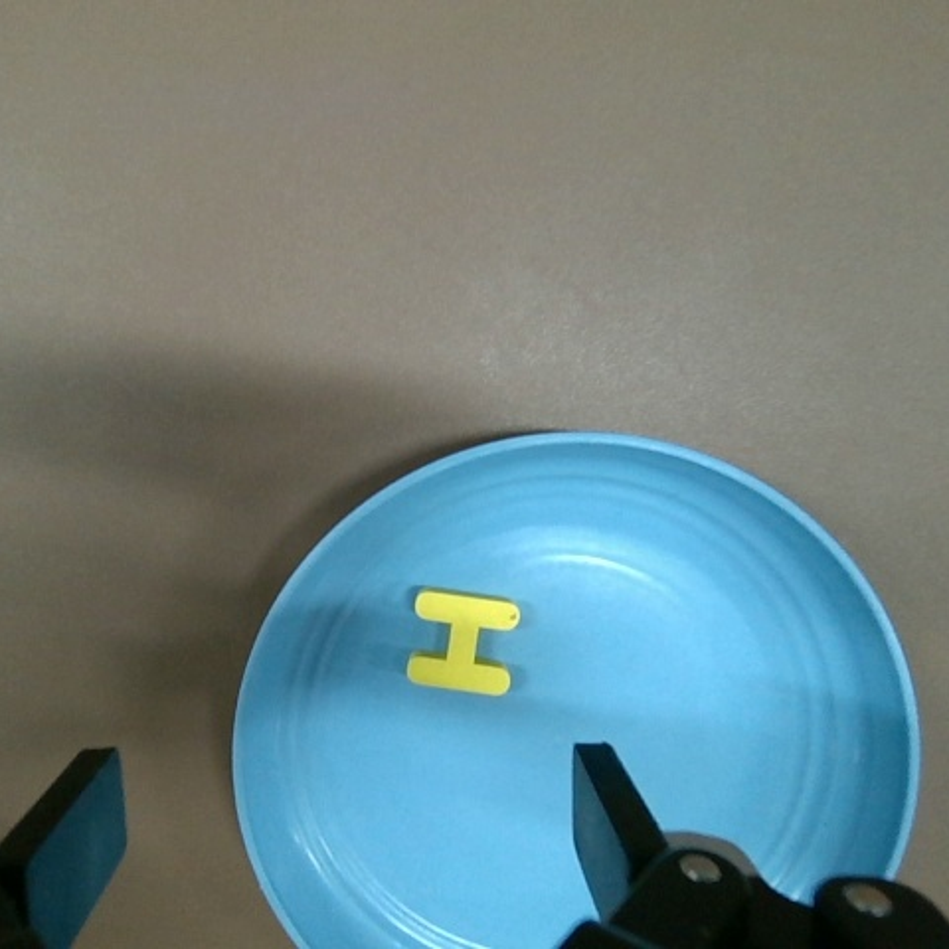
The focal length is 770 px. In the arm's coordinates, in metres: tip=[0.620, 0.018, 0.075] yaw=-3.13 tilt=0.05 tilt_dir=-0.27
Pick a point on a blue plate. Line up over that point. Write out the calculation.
Blue plate: at (696, 631)
Going straight down, the gripper lands at: (373, 646)
Error right in the image ≈ 0.099 m
Error up in the image ≈ 0.004 m
Image right, in the arm's axes = (cos(yaw), sin(yaw)) = (cos(-3.13), sin(-3.13)) = (-1.000, -0.012)
Image up, in the arm's axes = (-sin(yaw), cos(yaw)) = (0.012, -1.000)
Move = error right × image right + error up × image up = 0.099 × (-1.000, -0.012) + 0.004 × (0.012, -1.000) = (-0.099, -0.005) m
New position = tip + move = (0.620, 0.018) + (-0.099, -0.005) = (0.521, 0.013) m
Length of the move = √((-0.099)² + (-0.005)²) = 0.099 m
Lined up to begin with (within 0.02 m)? 0.099 ≥ 0.02, so no
